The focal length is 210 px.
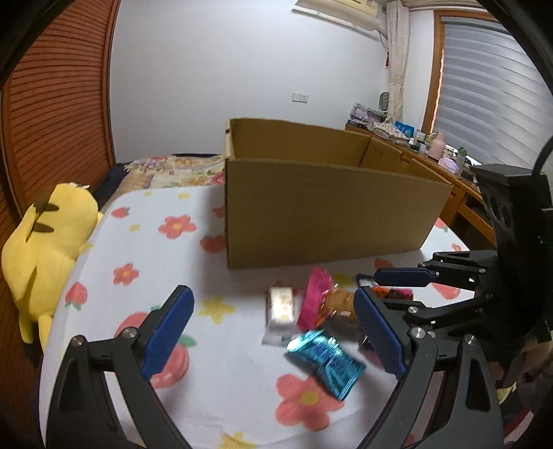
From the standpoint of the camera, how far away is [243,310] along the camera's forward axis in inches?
7.34

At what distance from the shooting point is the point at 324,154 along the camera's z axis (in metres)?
0.403

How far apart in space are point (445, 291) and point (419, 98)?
2.153 metres

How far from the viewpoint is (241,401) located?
0.117m

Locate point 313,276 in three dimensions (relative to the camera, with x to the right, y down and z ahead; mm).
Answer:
(36, 44, 189)

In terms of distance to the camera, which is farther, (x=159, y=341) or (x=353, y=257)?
(x=353, y=257)

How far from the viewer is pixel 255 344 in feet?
0.523

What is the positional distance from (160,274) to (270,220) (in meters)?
0.134

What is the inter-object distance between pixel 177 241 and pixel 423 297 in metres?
0.324

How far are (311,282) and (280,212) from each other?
0.068 meters

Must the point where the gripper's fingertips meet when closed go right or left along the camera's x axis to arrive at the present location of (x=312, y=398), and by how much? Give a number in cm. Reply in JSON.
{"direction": "right", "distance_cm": 3.0}

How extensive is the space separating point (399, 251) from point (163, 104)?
2.096 metres

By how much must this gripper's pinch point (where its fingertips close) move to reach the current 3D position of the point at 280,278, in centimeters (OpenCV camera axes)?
(0.7, 1.8, 9.4)

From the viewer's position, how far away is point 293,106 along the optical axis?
6.121ft

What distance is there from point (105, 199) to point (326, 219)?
0.839 metres

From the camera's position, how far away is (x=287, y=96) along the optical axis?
1.787 metres

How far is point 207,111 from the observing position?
1.690 metres

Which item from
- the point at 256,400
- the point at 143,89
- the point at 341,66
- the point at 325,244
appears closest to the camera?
the point at 256,400

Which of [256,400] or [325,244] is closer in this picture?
[256,400]

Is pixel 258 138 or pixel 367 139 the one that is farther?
pixel 367 139

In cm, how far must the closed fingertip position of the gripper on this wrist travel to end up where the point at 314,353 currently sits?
7.2

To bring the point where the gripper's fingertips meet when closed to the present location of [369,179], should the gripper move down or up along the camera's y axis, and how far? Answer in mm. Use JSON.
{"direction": "up", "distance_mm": 81}

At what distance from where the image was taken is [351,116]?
202.1 centimetres

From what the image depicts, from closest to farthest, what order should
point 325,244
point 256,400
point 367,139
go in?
point 256,400 < point 325,244 < point 367,139

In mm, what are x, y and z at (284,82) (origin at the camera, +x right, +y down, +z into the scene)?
(99, -1408, 1690)

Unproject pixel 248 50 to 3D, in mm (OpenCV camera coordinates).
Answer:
(-233, -1618, 1411)

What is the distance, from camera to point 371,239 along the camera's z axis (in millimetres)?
242
